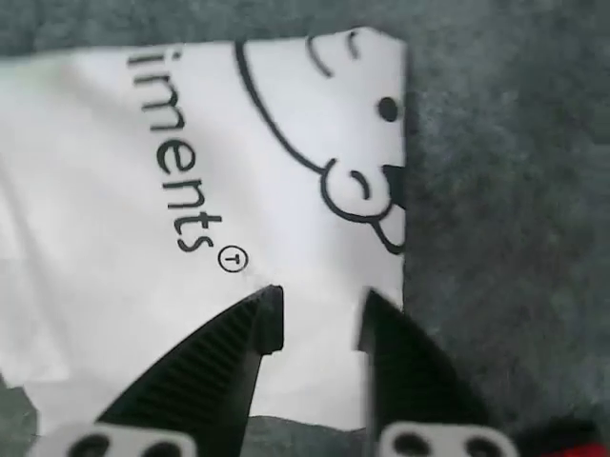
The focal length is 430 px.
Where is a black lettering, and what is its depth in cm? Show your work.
Pixel: (174, 145)
Opposite edges: (174, 139), (178, 169)
Size in the image = √((178 - 174)² + (169 - 139)²) = 30 px
Real size ≈ 1.1 cm
Distance from the camera = focal length · real size / size in the image = 430 · 1.1 / 30 = 15.8 cm
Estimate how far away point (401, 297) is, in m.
0.19
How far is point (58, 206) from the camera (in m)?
0.17
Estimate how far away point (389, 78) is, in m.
0.17
